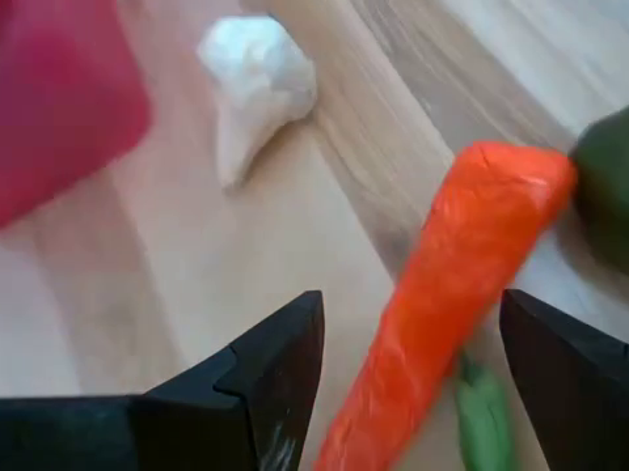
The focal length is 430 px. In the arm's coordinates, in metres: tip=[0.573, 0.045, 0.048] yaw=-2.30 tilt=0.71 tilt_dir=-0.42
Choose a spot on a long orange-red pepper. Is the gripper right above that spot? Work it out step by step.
Long orange-red pepper: pixel (454, 283)
Where the gripper would land: (425, 316)
Gap right in the image ~ 0.009 m
Gap up in the image ~ 0.009 m
Image right, in the arm's axes = (cos(yaw), sin(yaw)) = (cos(-2.30), sin(-2.30)) = (-0.666, -0.746)
Image up, in the arm's axes = (-sin(yaw), cos(yaw)) = (0.746, -0.666)
Move = gap right * image right + gap up * image up = 0.009 * (-0.666, -0.746) + 0.009 * (0.746, -0.666) = (0.001, -0.013) m
New position = tip + move = (0.573, 0.045) + (0.001, -0.013) = (0.574, 0.032) m
Distance to move = sqrt(0.001**2 + (-0.013)**2) = 0.013 m
Lined up (within 0.02 m)? 0.013 < 0.02, so yes
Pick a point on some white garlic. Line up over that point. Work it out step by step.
White garlic: pixel (257, 79)
Where the gripper would land: (425, 316)
Gap right in the image ~ -0.055 m
Gap up in the image ~ 0.084 m
Image right, in the arm's axes = (cos(yaw), sin(yaw)) = (cos(-2.30), sin(-2.30)) = (-0.666, -0.746)
Image up, in the arm's axes = (-sin(yaw), cos(yaw)) = (0.746, -0.666)
Move = gap right * image right + gap up * image up = -0.055 * (-0.666, -0.746) + 0.084 * (0.746, -0.666) = (0.099, -0.015) m
New position = tip + move = (0.573, 0.045) + (0.099, -0.015) = (0.672, 0.030) m
Distance to move = sqrt(0.099**2 + (-0.015)**2) = 0.100 m
Lined up already (within 0.02 m)? 0.100 >= 0.02, so no
